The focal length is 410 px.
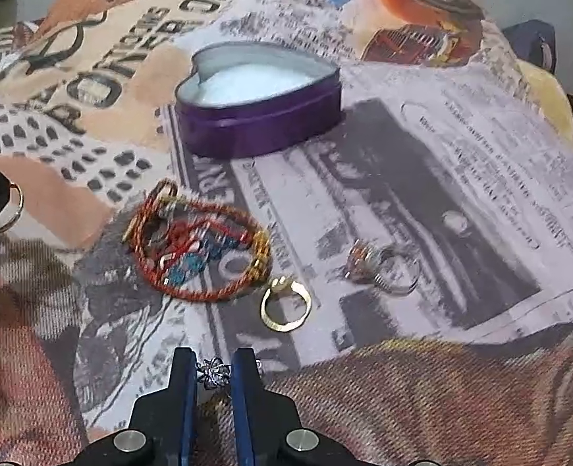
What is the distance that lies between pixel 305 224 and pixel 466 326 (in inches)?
3.23

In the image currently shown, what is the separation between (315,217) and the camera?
18.4 centimetres

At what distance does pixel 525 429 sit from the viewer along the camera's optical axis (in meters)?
0.11

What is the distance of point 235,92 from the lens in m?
0.24

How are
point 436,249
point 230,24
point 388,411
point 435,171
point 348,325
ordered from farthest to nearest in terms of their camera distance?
1. point 230,24
2. point 435,171
3. point 436,249
4. point 348,325
5. point 388,411

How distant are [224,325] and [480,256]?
0.12 metres

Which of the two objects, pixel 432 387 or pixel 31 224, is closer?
pixel 432 387

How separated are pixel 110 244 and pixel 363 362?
0.12m

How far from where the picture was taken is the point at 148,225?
18.1 cm

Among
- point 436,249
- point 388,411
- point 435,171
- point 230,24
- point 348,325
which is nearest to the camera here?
point 388,411

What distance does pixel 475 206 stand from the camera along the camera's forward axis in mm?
192

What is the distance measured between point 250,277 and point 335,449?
0.296ft

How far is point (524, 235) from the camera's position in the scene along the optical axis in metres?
0.18

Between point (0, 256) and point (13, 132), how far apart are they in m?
0.11

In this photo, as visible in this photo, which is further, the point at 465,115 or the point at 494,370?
the point at 465,115

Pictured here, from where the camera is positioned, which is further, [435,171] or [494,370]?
[435,171]

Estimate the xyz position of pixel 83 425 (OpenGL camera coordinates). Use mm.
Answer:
(-64, -63, -110)

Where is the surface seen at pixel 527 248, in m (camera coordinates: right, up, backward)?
(0.119, -0.005, -0.174)

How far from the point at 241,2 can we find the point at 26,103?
22.9cm

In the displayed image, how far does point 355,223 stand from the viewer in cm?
18.1

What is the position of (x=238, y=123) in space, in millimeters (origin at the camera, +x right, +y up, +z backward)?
(-24, 58, -209)

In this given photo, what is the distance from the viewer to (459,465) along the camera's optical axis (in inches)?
4.20

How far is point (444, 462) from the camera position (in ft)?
0.35
